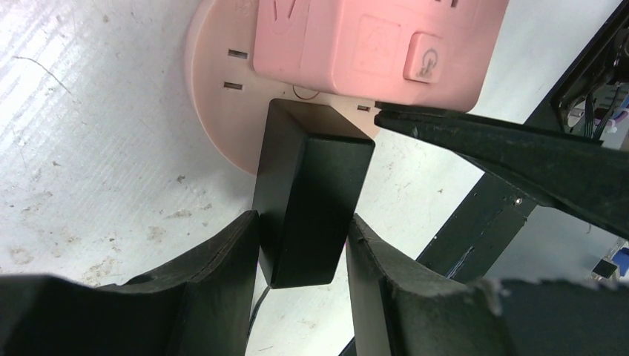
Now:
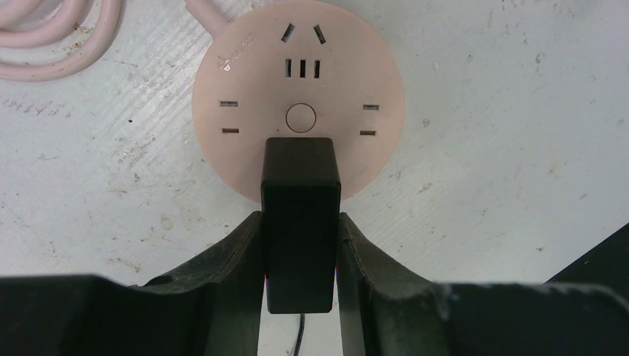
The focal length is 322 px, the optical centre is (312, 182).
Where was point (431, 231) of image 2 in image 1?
hidden
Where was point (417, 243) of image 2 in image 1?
hidden
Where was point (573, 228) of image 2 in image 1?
[463, 166]
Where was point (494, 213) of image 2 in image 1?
[399, 166]
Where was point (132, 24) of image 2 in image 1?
out of view
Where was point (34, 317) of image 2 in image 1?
on the gripper
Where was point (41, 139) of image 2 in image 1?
out of view
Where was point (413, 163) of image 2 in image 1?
hidden
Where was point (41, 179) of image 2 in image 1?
out of view
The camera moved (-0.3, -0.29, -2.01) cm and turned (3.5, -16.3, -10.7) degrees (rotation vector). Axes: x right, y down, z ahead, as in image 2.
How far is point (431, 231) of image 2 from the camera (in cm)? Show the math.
Match in image 1: hidden, so can't triangulate
Depth by eye ≈ 23.0 cm
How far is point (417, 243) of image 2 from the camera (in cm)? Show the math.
Match in image 1: hidden, so can't triangulate
Depth by eye ≈ 23.3 cm
